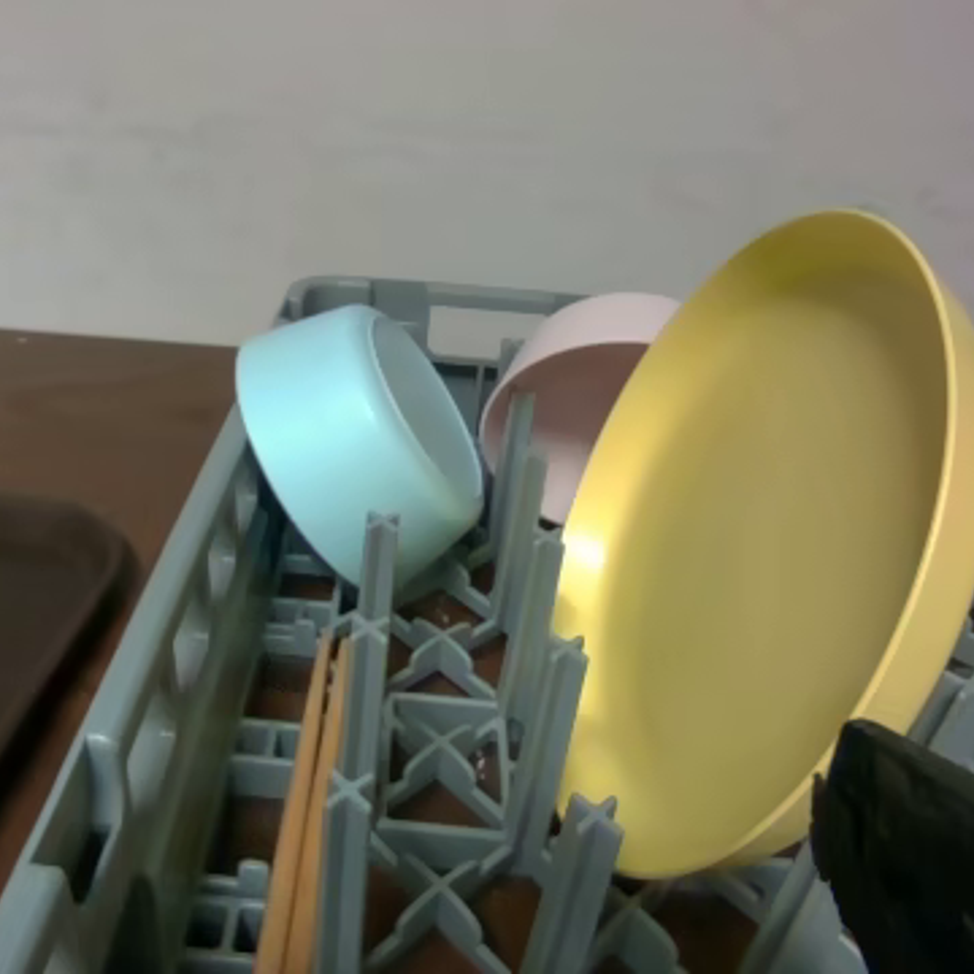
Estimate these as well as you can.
Operator: is the plate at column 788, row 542 on the gripper's right side
Answer yes or no.
Robot: yes
Operator: How far should I advance the hand so its fingertips are level with the plate?
Robot: 13.7 cm
